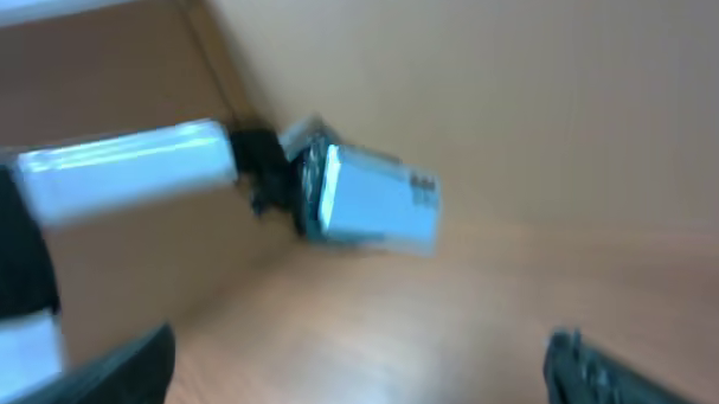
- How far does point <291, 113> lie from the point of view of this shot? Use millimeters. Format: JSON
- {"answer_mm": 1057}
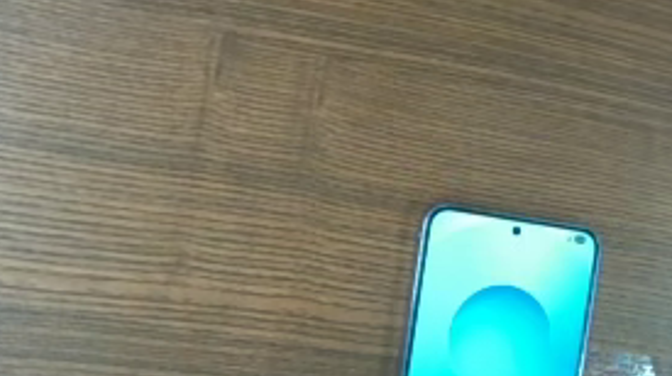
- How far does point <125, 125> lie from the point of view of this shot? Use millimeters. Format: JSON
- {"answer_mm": 274}
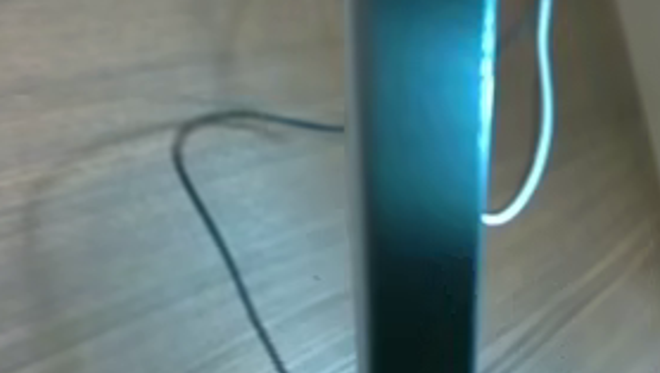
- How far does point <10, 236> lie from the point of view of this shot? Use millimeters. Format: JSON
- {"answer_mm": 406}
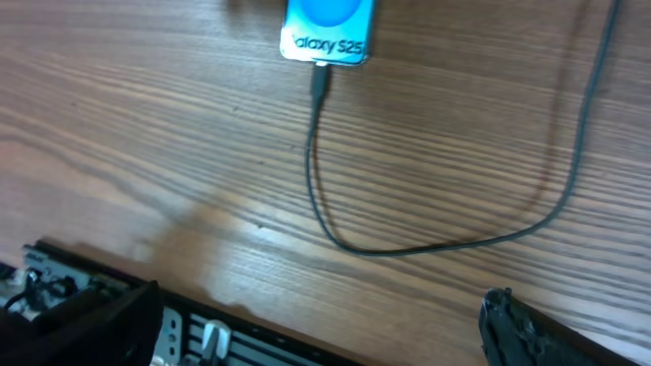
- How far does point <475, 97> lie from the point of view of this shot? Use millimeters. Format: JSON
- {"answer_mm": 235}
